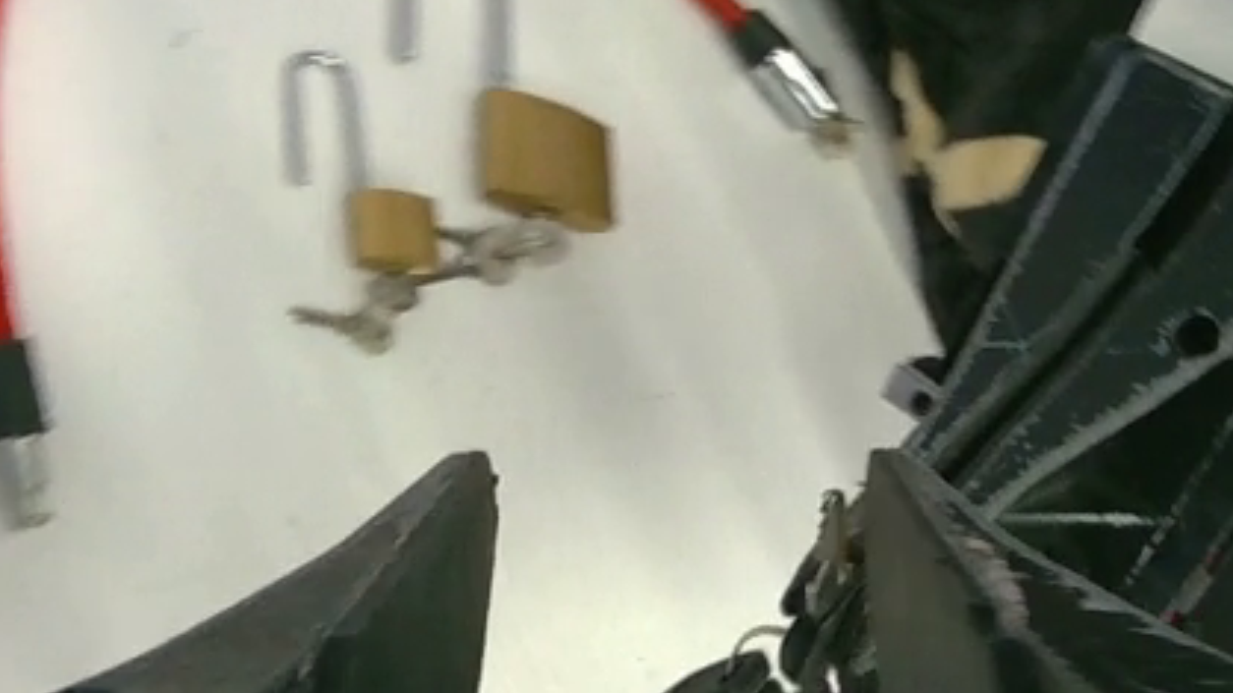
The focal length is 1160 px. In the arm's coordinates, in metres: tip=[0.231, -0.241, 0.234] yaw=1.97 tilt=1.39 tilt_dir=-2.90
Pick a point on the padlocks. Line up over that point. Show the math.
Padlocks: pixel (544, 157)
Going straight down, the gripper lands at: (144, 688)
Gap right in the image ≈ 0.100 m
Gap up in the image ≈ 0.200 m
Image right, in the arm's axes = (cos(yaw), sin(yaw)) = (cos(1.97), sin(1.97)) = (-0.389, 0.921)
Image up, in the arm's axes = (-sin(yaw), cos(yaw)) = (-0.921, -0.389)
Move = gap right · image right + gap up · image up = 0.100 · (-0.389, 0.921) + 0.200 · (-0.921, -0.389) = (-0.223, 0.014) m
New position = tip + move = (0.231, -0.241) + (-0.223, 0.014) = (0.008, -0.227) m
Distance to move = √((-0.223)² + 0.014²) = 0.223 m
Already lined up (within 0.02 m)? 0.223 ≥ 0.02, so no
